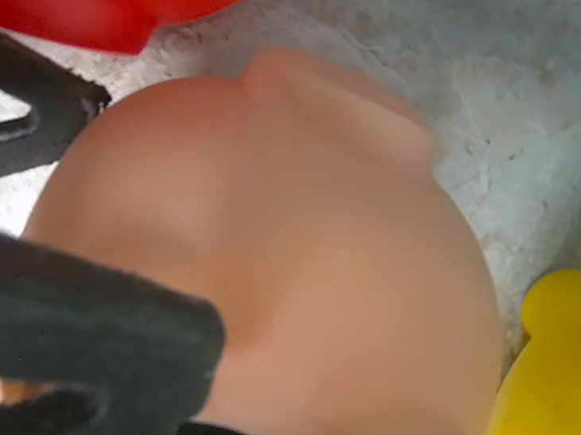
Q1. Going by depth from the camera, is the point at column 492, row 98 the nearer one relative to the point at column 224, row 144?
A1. no

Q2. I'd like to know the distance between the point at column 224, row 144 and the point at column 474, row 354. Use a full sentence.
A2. Measured point to point, the point at column 224, row 144 and the point at column 474, row 354 are 52 mm apart.

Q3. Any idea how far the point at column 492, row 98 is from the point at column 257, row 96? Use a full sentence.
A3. The distance from the point at column 492, row 98 to the point at column 257, row 96 is 110 mm.

